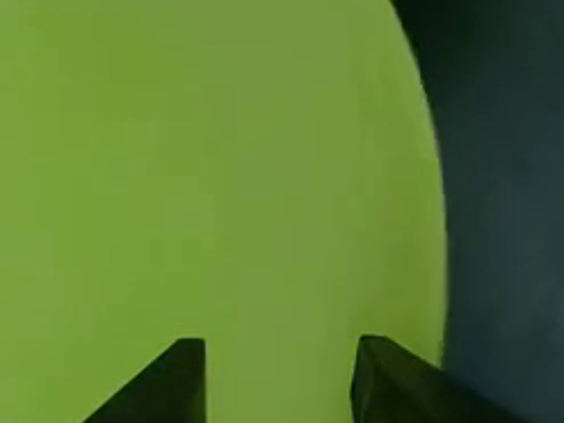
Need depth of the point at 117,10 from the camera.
171 millimeters, roughly.

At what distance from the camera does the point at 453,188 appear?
Its depth is about 148 millimeters.

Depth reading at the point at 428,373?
Somewhere near 91 millimeters.

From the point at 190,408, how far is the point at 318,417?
The distance is about 52 millimeters.

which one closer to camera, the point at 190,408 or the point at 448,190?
The point at 190,408 is closest.

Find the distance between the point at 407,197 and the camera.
It's roughly 132 millimeters from the lens.

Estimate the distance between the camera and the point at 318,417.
Roughly 130 millimeters.

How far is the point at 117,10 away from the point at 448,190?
Straight line: 86 millimeters.

